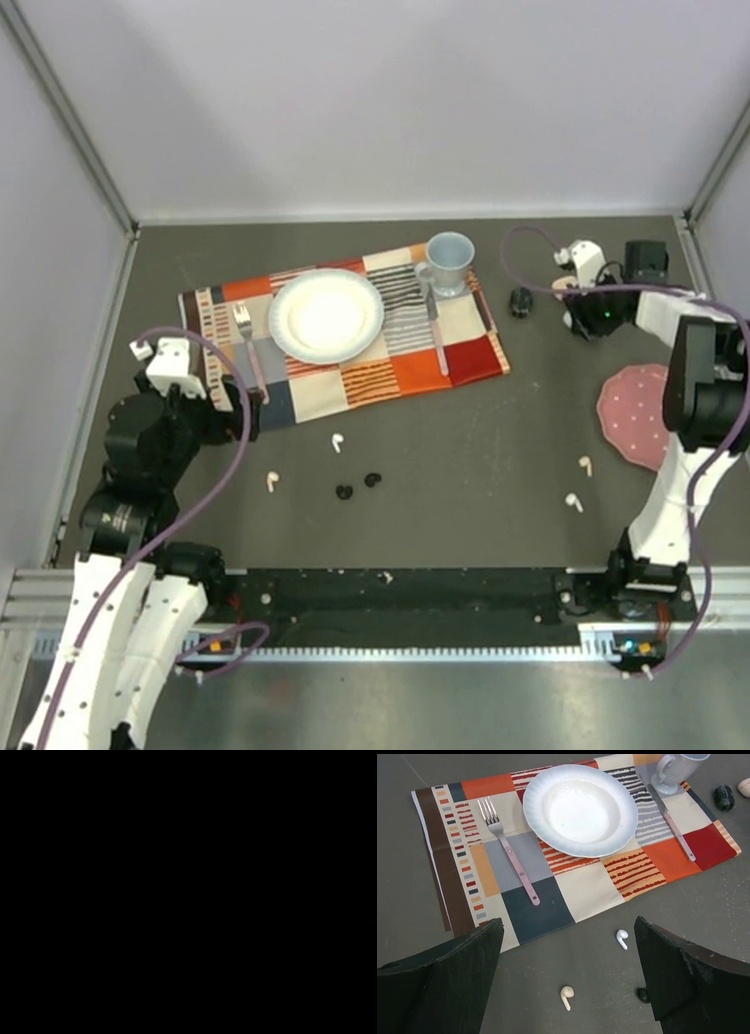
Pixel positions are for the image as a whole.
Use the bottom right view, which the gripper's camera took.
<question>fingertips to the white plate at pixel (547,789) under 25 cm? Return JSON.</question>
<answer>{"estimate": false}</answer>
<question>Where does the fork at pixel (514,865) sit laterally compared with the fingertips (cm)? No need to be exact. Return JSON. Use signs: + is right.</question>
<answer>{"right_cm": -9}</answer>
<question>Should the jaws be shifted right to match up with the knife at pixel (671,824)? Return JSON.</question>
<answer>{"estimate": true}</answer>
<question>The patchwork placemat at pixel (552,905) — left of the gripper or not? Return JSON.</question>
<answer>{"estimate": true}</answer>
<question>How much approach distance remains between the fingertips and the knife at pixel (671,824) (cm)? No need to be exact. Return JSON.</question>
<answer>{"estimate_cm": 33}</answer>
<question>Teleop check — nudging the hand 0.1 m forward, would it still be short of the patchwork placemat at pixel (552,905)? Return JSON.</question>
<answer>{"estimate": true}</answer>
